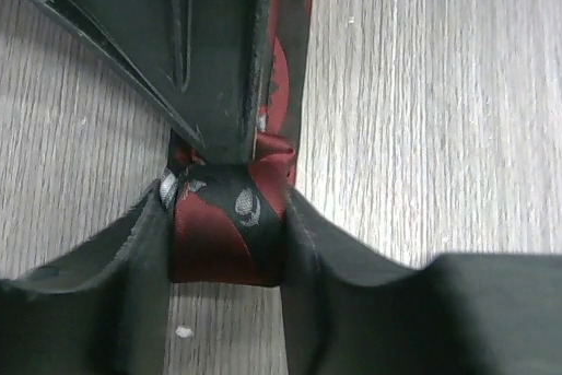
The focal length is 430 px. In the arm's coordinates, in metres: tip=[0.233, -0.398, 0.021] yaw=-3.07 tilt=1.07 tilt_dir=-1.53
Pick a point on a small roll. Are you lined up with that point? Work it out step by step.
Small roll: at (225, 229)
Spot straight below the gripper: (225, 193)
Error right in the image ≈ -0.002 m
Error up in the image ≈ -0.012 m
Image right, in the arm's axes = (cos(yaw), sin(yaw)) = (cos(-3.07), sin(-3.07)) = (-0.997, -0.072)
Image up, in the arm's axes = (-sin(yaw), cos(yaw)) = (0.072, -0.997)
Move = error right × image right + error up × image up = -0.002 × (-0.997, -0.072) + (-0.012) × (0.072, -0.997) = (0.001, 0.012) m
Target = tip + move = (0.233, -0.398) + (0.001, 0.012) = (0.234, -0.386) m
Distance to move = √(0.001² + 0.012²) = 0.012 m
Lined up (within 0.02 m)? 0.012 < 0.02, so yes
